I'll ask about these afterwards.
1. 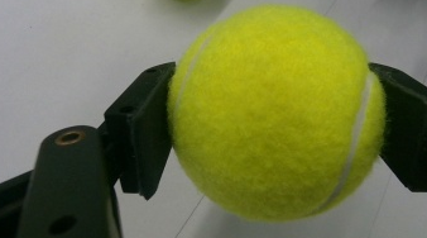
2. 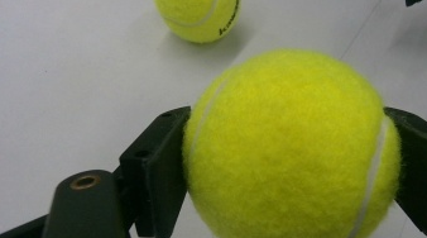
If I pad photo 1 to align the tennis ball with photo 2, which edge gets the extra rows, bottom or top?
top
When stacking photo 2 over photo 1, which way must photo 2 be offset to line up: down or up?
up
